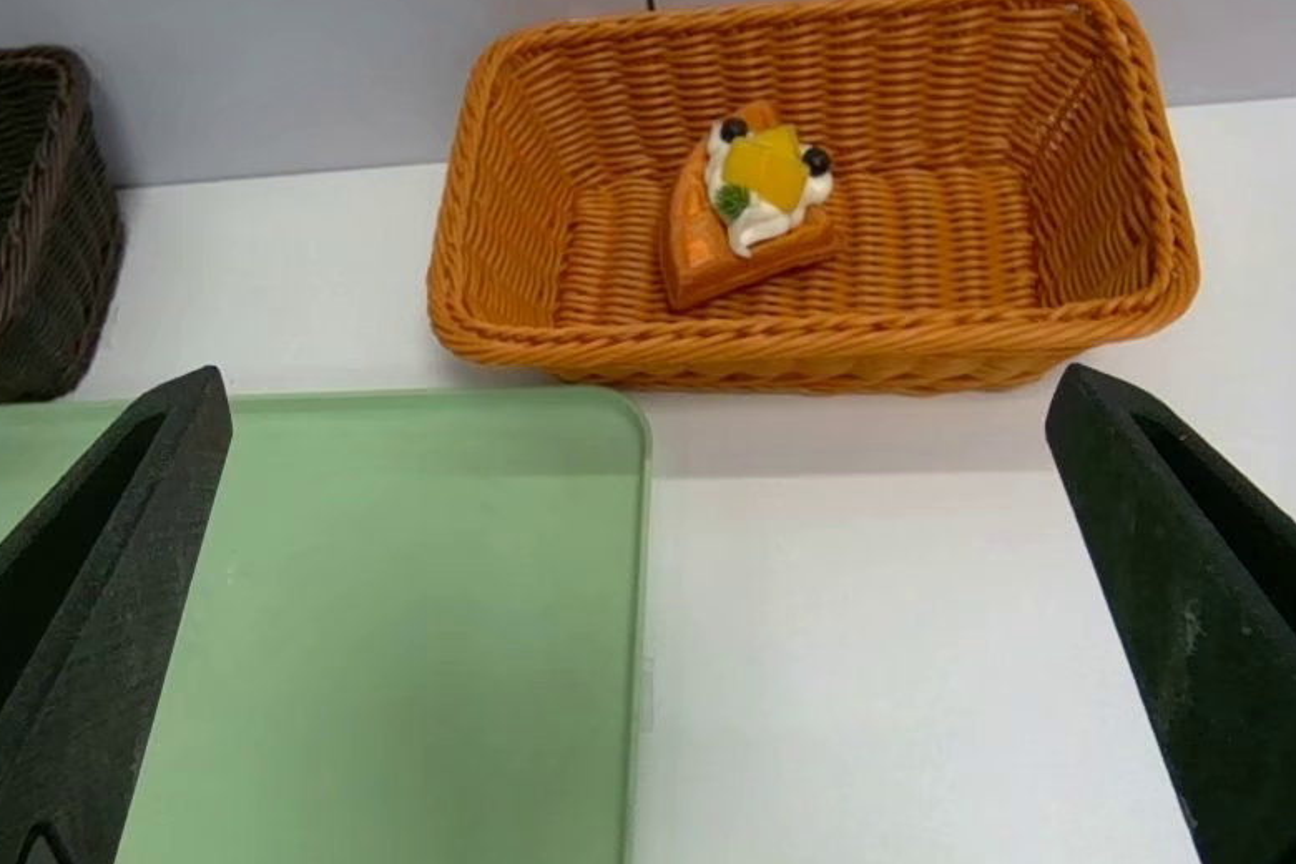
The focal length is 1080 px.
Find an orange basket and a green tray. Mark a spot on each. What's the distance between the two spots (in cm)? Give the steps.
Orange basket: pixel (1134, 140), depth ≈ 42.7 cm
Green tray: pixel (382, 672), depth ≈ 46.2 cm
Difference in the image plane ≈ 37.5 cm
Depth difference = 46.2 - 42.7 = 3.5 cm
Straight-line distance = √(difference in the image plane² + depth difference²) = √(37.5² + 3.5²) = 37.7 cm
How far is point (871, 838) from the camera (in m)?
0.392
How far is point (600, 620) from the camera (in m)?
0.455
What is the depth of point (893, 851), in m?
0.388
